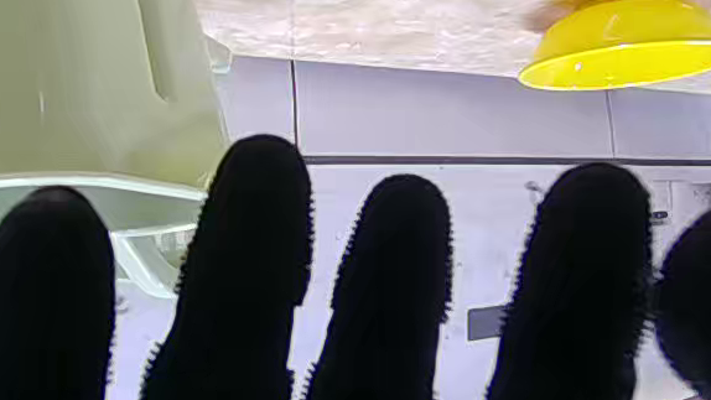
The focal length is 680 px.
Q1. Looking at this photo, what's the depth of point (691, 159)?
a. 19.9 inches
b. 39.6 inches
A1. b.

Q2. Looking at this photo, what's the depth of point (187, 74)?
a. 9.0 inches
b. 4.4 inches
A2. a.

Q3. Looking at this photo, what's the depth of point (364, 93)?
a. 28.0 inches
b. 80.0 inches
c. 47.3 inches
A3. a.

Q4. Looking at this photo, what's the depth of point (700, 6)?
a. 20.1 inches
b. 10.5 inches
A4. a.

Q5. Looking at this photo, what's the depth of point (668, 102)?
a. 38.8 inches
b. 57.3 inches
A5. a.

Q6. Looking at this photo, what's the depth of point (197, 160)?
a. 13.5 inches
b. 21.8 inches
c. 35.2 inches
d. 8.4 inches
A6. d.

